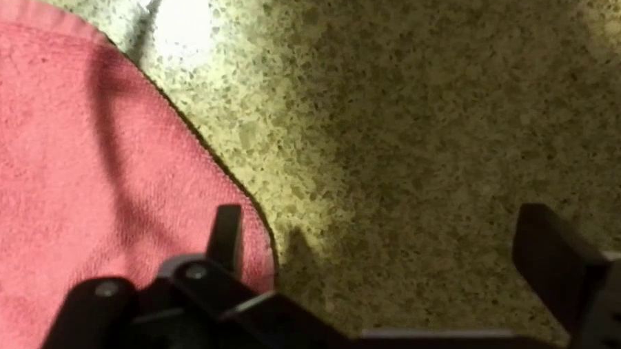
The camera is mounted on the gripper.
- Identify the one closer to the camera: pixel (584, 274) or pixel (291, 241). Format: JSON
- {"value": "pixel (584, 274)"}
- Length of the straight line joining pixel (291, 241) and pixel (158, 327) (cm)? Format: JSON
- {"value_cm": 14.4}
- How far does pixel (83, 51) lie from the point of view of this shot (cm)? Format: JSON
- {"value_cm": 22.1}
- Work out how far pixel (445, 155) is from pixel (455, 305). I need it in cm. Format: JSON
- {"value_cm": 7.7}
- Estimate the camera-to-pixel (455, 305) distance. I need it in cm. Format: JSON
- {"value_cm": 26.0}
